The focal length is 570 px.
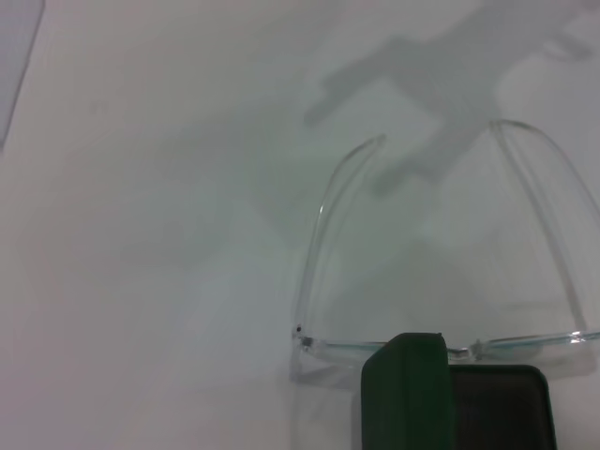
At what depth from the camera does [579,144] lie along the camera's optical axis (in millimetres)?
304

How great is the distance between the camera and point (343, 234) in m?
0.324

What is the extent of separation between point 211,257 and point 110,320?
0.072 m

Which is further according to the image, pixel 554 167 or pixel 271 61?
pixel 271 61

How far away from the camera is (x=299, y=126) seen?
0.366 meters

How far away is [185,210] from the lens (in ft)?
1.198

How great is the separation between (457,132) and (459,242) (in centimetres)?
6.9

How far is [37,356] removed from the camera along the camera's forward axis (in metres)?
0.353

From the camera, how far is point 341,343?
0.975ft

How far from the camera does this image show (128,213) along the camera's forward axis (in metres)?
0.379

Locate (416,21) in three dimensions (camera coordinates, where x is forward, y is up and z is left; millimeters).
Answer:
(373, 134, -79)

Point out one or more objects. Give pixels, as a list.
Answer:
- glasses [323,216]
- case lid [408,398]

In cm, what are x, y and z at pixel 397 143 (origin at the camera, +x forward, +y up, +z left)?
(33.8, 5.0, -6.1)

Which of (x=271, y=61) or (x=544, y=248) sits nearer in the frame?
(x=544, y=248)

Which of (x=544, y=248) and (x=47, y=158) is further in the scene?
(x=47, y=158)

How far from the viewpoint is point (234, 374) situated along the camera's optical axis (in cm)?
30.9

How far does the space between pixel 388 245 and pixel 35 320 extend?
0.228 m

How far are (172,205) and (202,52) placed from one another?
126 mm
